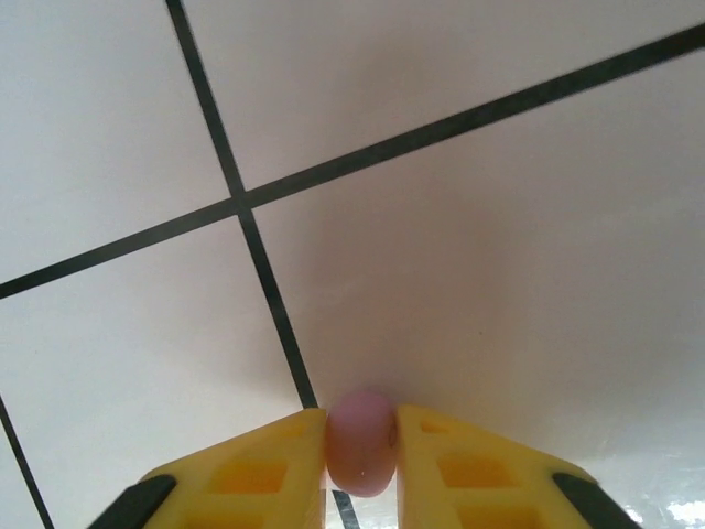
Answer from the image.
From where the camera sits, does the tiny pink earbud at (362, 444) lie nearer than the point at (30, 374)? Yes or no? yes
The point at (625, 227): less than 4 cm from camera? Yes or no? no
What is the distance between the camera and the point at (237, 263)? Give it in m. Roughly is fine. That's 0.10 m.
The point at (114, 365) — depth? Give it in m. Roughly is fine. 0.12 m.
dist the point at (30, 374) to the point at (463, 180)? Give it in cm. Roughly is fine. Roughly 13 cm in a straight line.
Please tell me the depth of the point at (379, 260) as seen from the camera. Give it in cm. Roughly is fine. I'd estimate 9 cm.
